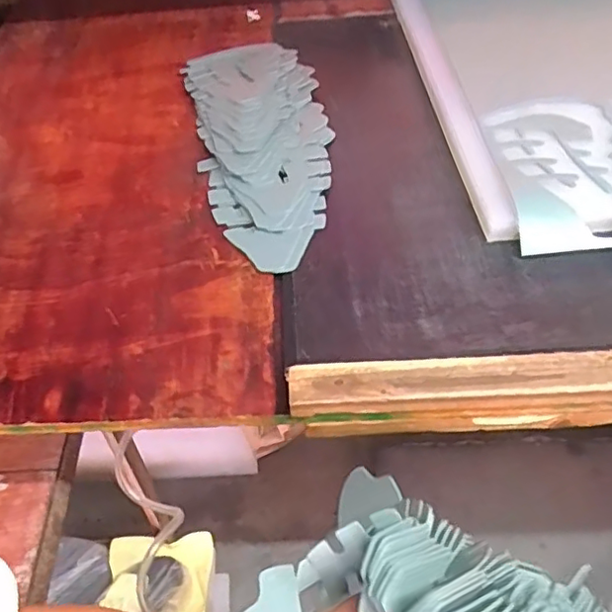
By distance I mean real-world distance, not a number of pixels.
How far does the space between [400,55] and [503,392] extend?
1.686 ft

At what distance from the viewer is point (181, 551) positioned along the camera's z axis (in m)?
1.118

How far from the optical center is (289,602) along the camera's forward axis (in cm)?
38.5

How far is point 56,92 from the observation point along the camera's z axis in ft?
2.565

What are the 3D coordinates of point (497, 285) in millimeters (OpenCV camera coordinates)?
(160, -17, 521)

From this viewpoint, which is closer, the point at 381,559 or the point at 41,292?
the point at 381,559

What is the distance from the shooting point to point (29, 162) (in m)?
0.669

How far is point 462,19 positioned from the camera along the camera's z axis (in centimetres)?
79.5

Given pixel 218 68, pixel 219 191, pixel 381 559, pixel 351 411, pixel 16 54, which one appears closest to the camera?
pixel 381 559

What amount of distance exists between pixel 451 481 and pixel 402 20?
3.025 ft

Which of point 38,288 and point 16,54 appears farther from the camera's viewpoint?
point 16,54

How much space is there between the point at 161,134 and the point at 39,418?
36.8 centimetres

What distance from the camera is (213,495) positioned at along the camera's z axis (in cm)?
135.8

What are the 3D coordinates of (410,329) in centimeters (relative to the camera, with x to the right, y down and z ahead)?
(8.5, 1.9, 50.1)

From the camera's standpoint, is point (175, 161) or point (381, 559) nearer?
point (381, 559)

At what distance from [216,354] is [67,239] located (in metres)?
0.210

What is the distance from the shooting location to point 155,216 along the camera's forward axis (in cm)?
60.3

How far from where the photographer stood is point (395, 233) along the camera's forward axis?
1.869 feet

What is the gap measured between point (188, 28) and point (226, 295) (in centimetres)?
44.5

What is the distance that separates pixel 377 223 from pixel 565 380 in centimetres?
22.3

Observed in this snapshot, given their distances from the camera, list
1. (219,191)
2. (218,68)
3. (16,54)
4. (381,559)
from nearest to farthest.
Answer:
(381,559)
(219,191)
(218,68)
(16,54)

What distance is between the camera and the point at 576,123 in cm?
62.4

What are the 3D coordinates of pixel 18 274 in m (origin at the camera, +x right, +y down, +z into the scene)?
(-0.272, -0.030, 0.563)
